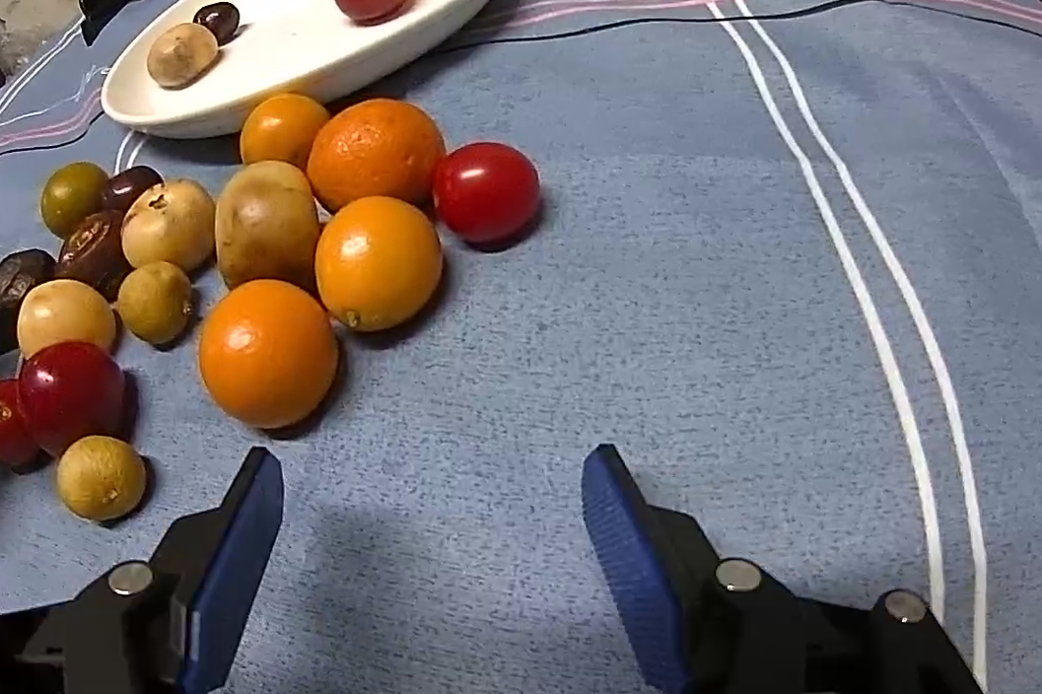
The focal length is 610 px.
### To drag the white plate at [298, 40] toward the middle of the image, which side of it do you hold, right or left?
right

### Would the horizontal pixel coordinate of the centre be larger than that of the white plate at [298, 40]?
yes

